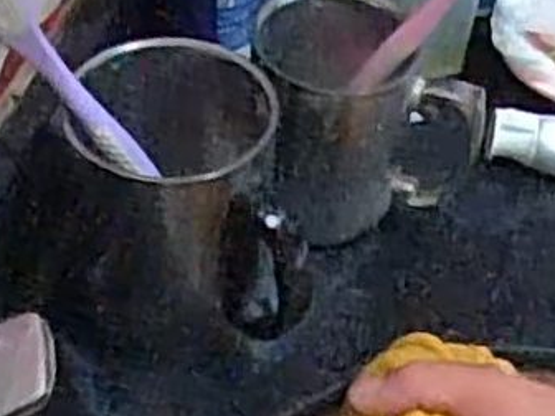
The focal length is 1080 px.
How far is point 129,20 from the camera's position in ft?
1.672

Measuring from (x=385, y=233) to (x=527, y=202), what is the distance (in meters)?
0.090

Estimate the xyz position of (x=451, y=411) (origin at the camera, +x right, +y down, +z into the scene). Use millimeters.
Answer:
(67, 78, 413)

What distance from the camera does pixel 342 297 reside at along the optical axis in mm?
512

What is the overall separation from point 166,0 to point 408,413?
238 millimetres

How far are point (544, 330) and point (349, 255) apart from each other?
0.104 m

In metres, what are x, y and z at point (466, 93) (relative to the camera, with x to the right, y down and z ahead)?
(0.083, -0.051, 0.472)

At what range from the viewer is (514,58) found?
0.590 metres

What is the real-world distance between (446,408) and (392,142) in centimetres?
14.9

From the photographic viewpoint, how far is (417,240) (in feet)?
1.722

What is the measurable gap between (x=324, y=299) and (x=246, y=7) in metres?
0.163

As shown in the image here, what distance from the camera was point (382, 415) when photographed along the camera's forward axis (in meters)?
0.424

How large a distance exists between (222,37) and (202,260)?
15.7cm

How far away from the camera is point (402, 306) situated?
0.518m

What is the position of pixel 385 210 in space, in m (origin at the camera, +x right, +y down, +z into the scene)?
(0.052, 0.001, 0.521)

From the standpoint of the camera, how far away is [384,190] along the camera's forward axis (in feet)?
1.705

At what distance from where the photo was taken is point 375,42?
51.3 centimetres

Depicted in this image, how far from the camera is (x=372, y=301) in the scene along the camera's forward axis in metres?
0.516
